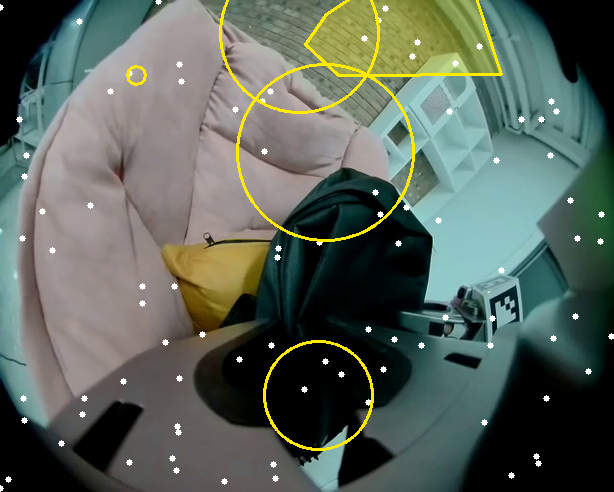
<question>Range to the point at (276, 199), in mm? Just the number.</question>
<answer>295</answer>
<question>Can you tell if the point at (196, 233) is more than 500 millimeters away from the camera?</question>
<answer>no</answer>
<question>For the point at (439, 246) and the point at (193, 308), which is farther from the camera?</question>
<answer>point at (439, 246)</answer>
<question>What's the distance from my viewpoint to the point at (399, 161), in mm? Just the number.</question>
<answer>866</answer>
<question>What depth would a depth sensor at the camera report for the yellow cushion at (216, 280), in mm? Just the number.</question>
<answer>142</answer>
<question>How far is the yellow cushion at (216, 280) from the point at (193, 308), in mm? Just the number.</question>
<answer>52</answer>
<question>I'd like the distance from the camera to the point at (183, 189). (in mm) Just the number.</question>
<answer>157</answer>
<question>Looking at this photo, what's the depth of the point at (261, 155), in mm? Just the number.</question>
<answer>246</answer>
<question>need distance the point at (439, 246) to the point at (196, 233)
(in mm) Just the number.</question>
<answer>1793</answer>
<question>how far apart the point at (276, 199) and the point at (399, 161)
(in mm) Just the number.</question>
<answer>1076</answer>
